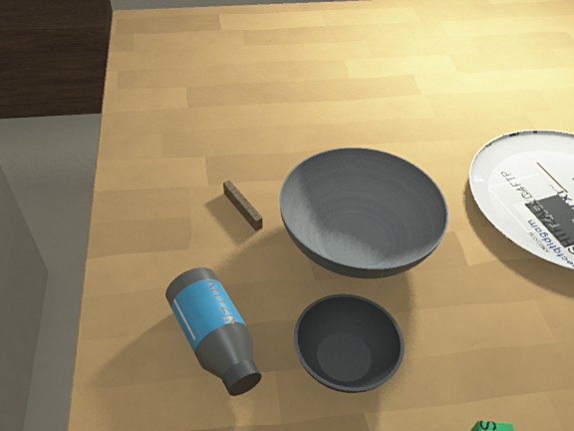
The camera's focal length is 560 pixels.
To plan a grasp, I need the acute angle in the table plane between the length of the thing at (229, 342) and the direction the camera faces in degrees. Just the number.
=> 33
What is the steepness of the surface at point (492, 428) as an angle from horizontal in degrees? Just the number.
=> 0
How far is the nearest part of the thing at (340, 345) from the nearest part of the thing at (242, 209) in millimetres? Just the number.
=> 123
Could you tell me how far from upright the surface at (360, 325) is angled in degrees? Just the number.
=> 44
